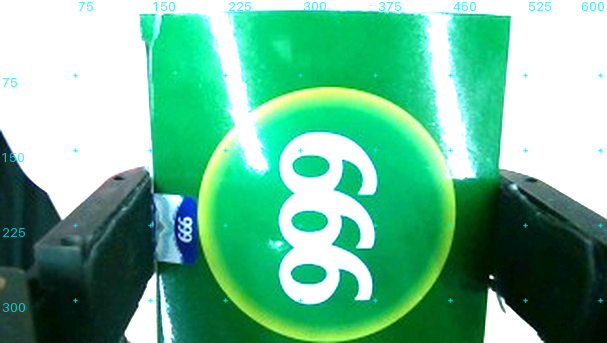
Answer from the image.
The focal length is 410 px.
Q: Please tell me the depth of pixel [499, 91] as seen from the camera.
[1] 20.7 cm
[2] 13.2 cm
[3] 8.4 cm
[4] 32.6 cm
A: [3] 8.4 cm
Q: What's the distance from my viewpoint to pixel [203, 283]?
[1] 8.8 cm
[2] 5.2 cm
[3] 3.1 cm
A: [1] 8.8 cm
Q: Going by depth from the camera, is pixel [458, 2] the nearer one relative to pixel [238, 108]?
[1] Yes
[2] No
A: [2] No
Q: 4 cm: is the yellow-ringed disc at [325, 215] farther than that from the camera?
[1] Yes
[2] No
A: [1] Yes
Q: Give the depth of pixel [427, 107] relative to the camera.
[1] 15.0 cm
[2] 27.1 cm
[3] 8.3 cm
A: [3] 8.3 cm
